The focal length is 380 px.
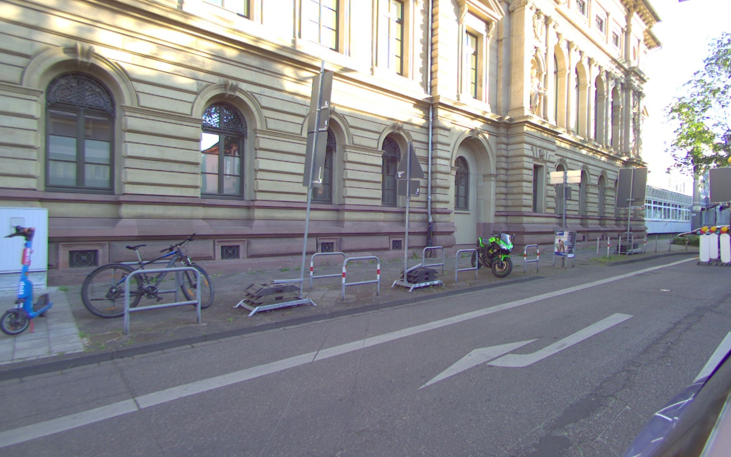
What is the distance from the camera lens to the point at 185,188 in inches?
349

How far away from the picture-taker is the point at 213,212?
9621 mm

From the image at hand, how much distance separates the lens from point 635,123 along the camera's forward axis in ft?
92.4

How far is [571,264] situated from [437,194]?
5.31m

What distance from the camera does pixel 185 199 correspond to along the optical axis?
8.80 metres

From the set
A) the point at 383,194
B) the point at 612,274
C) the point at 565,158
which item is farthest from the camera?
the point at 565,158

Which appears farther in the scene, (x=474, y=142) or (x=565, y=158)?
(x=565, y=158)

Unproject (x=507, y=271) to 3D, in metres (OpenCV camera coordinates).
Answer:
(3.73, 1.09, 10.20)

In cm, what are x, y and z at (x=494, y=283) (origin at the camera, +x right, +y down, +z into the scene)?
(312, 129, 939)

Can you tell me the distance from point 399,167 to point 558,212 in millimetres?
13655

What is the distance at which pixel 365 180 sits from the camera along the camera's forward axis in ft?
41.1

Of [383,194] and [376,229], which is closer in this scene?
[376,229]

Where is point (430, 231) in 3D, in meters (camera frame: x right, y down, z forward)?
(2.40, 0.10, 14.19)

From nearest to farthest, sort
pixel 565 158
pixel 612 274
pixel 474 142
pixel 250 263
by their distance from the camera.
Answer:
1. pixel 250 263
2. pixel 612 274
3. pixel 474 142
4. pixel 565 158

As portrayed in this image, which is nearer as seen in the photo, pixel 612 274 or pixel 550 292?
pixel 550 292

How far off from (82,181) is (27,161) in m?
1.11

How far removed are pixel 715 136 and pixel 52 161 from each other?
37819mm

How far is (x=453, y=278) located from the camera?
9.49 metres

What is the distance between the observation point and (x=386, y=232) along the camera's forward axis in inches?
516

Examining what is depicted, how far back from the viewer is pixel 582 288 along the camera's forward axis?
29.5ft

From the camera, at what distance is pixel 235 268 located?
947 cm

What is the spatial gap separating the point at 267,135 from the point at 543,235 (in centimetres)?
1334

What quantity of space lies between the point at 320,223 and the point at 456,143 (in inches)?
266
